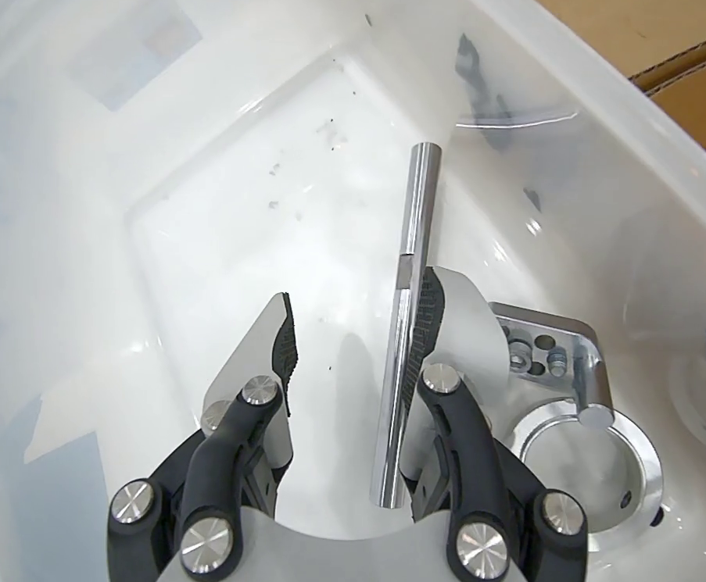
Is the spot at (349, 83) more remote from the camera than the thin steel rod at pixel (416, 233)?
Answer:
yes
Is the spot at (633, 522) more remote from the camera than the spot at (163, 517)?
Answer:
yes
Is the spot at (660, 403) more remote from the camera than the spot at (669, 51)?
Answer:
no
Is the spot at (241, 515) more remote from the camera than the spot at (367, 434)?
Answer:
no
